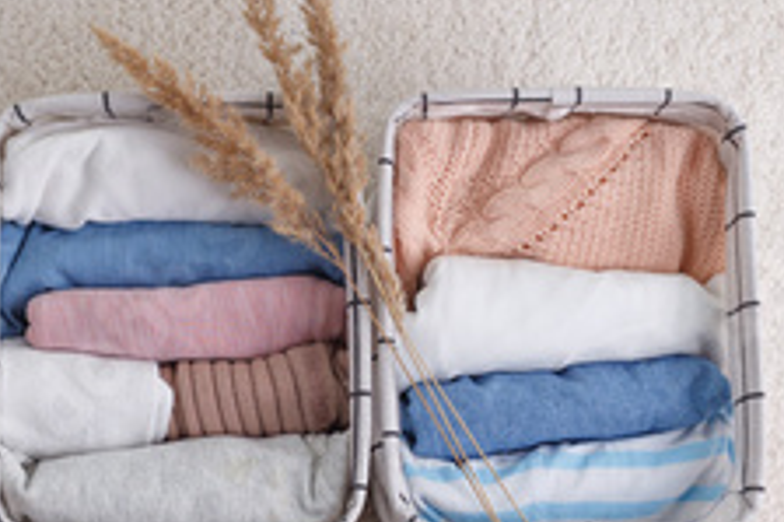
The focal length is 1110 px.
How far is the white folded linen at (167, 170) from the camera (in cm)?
98.2
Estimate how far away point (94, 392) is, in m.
0.965
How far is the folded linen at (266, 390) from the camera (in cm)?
97.5
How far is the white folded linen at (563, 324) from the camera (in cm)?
97.5
